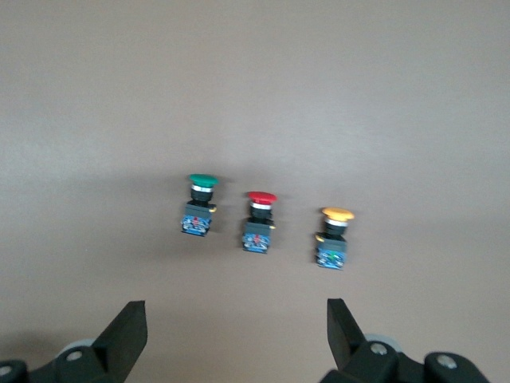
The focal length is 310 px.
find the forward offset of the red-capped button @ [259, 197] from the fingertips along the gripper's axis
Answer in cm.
The red-capped button @ [259, 197] is 23.8 cm ahead.
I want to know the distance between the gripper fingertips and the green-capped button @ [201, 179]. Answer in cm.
It's 25.0 cm.
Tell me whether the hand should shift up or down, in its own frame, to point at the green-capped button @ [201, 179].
Move the gripper up.
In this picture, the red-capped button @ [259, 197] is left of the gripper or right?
Right, judging by the image.
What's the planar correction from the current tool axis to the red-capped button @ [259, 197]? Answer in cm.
Move the gripper 1.6 cm to the right and 2.6 cm up.
